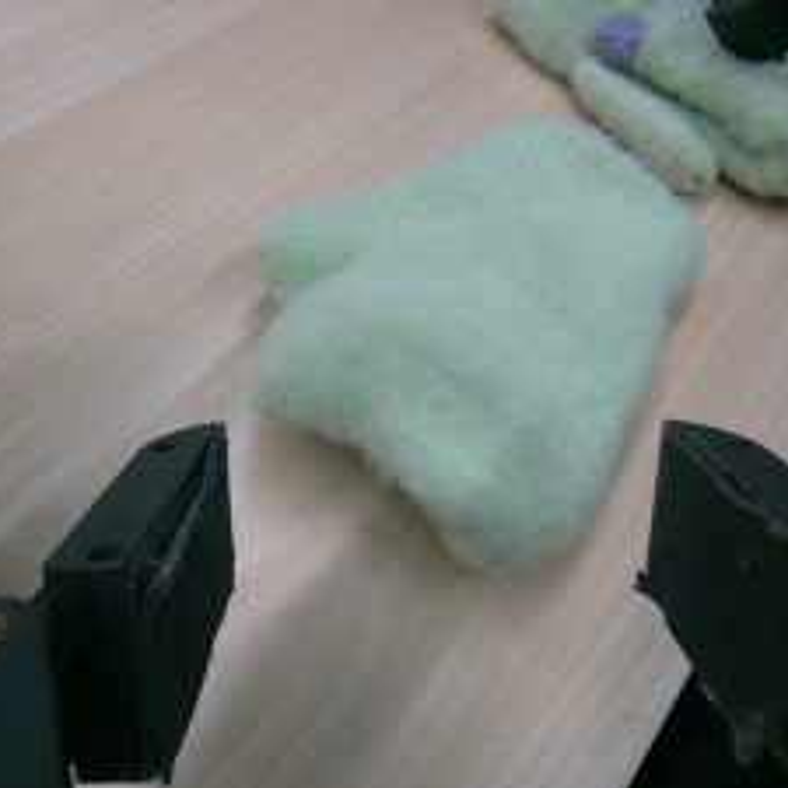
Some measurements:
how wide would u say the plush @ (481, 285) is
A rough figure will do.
about 8 cm
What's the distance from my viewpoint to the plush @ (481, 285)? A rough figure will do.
about 15 cm
